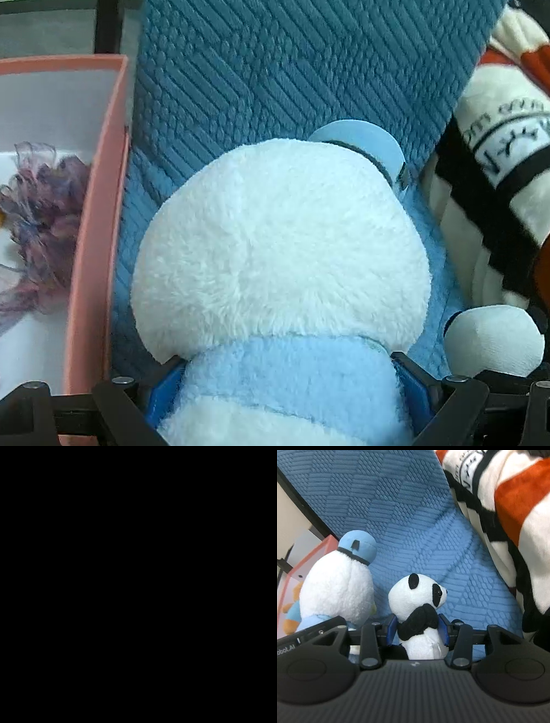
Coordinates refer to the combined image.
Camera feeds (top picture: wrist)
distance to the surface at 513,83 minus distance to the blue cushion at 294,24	90mm
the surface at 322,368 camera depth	102mm
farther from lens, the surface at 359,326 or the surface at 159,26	the surface at 159,26
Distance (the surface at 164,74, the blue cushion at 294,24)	136mm
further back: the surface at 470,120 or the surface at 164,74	the surface at 470,120
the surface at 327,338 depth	111mm
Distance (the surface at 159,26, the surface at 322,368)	361mm
